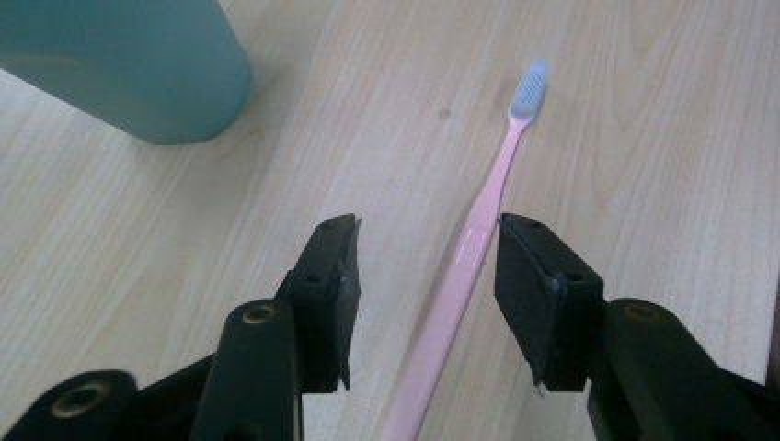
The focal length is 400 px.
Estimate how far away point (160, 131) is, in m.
0.189
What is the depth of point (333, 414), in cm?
16.3
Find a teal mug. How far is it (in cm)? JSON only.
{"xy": [138, 59], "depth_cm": 14.3}
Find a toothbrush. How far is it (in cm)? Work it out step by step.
Position in the image: (436, 335)
Opposite edges: (454, 248), (483, 259)
Span in the image = √((483 - 454)² + (259 - 248)²) = 31 px
True span ≈ 1.3 cm
Distance from the camera = focal length × true span / span in the image = 400 × 1.3 / 31 = 16.8 cm
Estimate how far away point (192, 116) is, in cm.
18.4
